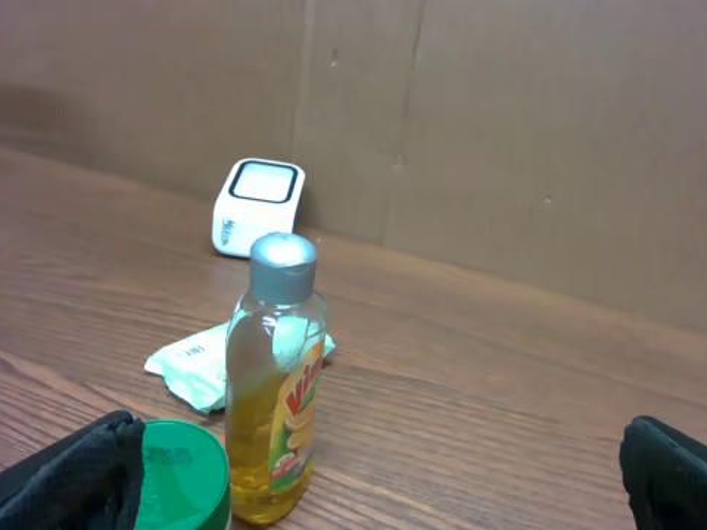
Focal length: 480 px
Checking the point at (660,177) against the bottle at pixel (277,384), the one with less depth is the bottle at pixel (277,384).
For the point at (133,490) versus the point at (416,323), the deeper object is the point at (416,323).
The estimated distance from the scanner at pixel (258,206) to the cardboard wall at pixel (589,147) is 38.4 cm.
